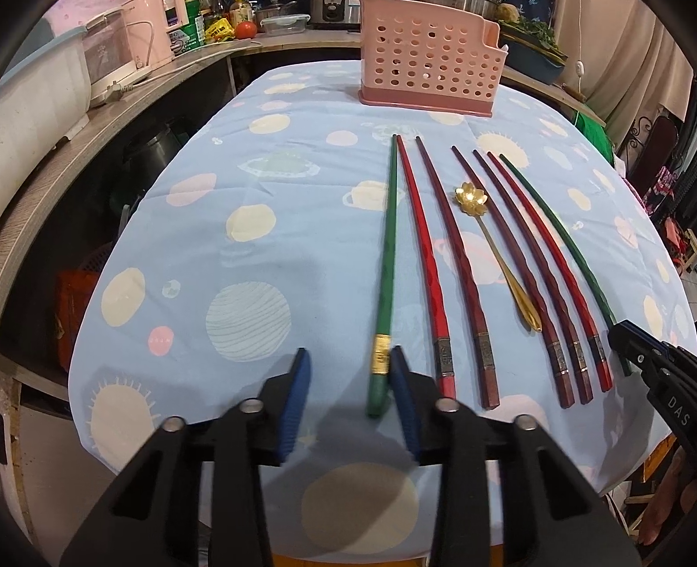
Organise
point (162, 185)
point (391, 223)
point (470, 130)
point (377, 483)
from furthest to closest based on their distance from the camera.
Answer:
point (470, 130) > point (162, 185) > point (391, 223) > point (377, 483)

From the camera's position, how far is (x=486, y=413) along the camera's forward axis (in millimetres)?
110

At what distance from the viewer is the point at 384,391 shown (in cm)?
11.8

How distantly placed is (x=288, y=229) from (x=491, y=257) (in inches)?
5.27

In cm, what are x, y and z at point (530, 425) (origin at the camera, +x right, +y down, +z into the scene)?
(5.6, 4.4, 6.1)

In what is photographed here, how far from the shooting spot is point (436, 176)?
0.198 metres

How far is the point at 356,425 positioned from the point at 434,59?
0.356m

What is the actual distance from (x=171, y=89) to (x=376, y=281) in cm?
42.6

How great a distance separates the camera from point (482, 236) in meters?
0.170

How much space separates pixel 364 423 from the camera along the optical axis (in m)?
0.111

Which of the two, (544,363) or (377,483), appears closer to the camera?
(377,483)

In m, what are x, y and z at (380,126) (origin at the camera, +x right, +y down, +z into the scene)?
(0.033, -0.163, 0.246)

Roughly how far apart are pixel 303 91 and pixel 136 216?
0.281 m

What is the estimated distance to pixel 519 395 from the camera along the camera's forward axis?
11.3 cm

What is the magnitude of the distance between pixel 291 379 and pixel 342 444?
4.3 cm

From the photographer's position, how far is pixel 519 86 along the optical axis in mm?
473

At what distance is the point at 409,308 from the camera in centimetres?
14.1

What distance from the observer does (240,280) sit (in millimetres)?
149

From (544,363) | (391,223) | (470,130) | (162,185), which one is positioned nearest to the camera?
(544,363)

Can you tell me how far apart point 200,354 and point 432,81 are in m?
0.357

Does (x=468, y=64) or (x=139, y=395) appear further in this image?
(x=468, y=64)

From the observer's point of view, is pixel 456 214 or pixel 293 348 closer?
pixel 293 348

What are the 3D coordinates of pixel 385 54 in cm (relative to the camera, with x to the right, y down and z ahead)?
(4.2, -26.0, 22.5)
